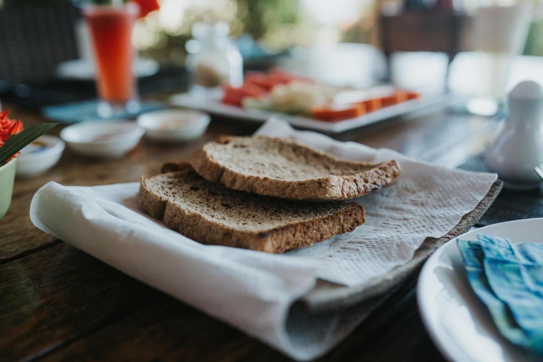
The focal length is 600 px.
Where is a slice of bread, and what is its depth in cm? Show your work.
Position in the image: (242, 213)
Edges: (139, 198), (360, 224)
Size in pixels = sqrt((360 - 139)^2 + (224 - 198)^2) = 223 px
Actual size: about 12.7 cm
Distance = focal length * actual size / size in pixels = 600 * 12.7 / 223 = 34.2 cm
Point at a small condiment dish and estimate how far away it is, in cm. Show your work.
Position in the image: (102, 137)
Edges: (62, 138), (143, 134)
Size in pixels = sqrt((143 - 62)^2 + (138 - 134)^2) = 81 px
Actual size: about 6.8 cm
Distance = focal length * actual size / size in pixels = 600 * 6.8 / 81 = 50.4 cm
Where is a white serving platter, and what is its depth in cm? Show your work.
Position in the image: (306, 121)
Edges: (170, 102), (448, 104)
Size in pixels = sqrt((448 - 170)^2 + (104 - 102)^2) = 278 px
Actual size: about 28.2 cm
Distance = focal length * actual size / size in pixels = 600 * 28.2 / 278 = 60.9 cm
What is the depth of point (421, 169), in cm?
39.9
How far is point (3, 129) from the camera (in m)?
0.340
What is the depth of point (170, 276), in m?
0.277
